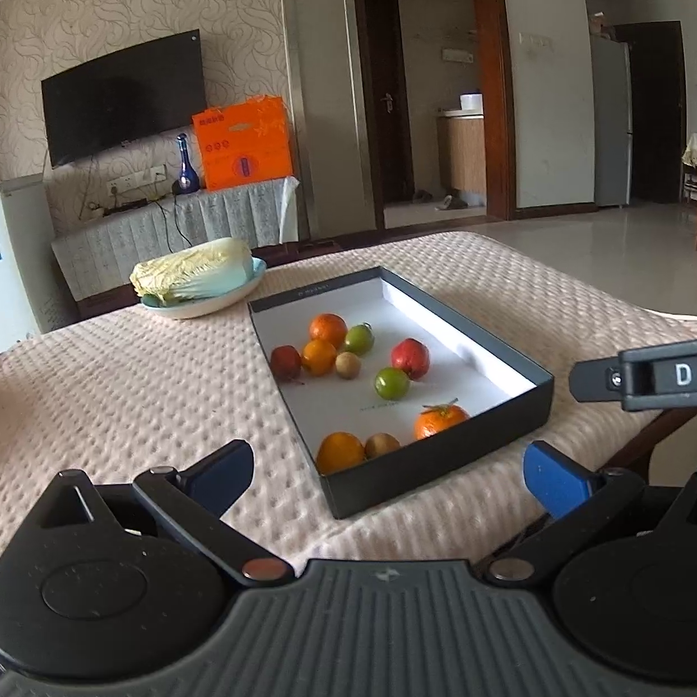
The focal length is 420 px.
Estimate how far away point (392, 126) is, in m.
3.291
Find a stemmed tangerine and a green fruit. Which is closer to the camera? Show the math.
Stemmed tangerine: pixel (440, 420), depth ≈ 26.9 cm
Green fruit: pixel (392, 384), depth ≈ 33.6 cm
Compare the depths: 26.9 < 33.6
Closer: stemmed tangerine
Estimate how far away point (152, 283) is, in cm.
55.2
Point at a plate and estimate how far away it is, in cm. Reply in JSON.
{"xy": [206, 307], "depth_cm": 51.6}
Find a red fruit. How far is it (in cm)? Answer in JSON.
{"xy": [410, 358], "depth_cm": 35.0}
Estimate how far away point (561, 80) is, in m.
2.347
